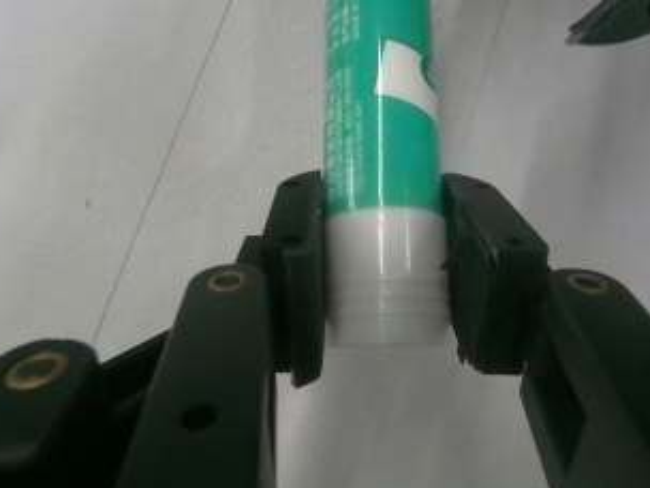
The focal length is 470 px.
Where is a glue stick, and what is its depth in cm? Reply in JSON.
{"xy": [385, 283], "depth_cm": 7.5}
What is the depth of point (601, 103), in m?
0.160
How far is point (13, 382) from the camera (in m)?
0.052
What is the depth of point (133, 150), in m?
0.151
